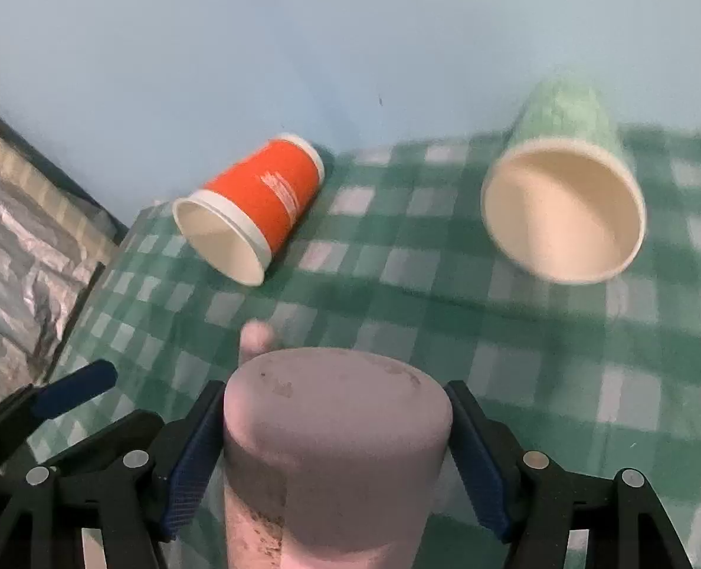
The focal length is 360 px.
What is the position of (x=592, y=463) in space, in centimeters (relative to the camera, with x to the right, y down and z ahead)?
(11.2, 8.0, 12.4)

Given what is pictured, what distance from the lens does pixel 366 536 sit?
81 millimetres

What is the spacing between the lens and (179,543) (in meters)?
0.172

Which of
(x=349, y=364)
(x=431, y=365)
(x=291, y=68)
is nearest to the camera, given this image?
(x=349, y=364)

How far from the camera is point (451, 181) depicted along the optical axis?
0.261 metres

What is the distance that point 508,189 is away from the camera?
17.6 cm

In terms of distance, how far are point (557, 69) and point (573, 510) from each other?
0.273m

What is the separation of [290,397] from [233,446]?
0.020 m

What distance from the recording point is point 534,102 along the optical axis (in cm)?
18.7

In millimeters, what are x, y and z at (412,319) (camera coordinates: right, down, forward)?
(36, 20, 209)

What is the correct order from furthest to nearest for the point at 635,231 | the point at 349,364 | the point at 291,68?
the point at 291,68 > the point at 635,231 > the point at 349,364

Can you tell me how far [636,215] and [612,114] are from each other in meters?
0.154

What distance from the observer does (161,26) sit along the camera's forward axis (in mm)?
241

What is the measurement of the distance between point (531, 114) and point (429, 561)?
0.234 meters

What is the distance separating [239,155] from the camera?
0.373 metres

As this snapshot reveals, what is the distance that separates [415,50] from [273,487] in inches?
11.01

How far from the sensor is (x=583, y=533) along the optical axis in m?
0.107

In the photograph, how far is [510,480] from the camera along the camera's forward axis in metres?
0.067

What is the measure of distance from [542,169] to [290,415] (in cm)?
20.2

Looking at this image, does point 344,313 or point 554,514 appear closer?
point 554,514

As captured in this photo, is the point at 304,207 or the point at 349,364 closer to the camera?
the point at 349,364

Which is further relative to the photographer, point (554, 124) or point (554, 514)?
point (554, 124)

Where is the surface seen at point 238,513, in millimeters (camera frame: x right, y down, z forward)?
(-32, 66, 87)
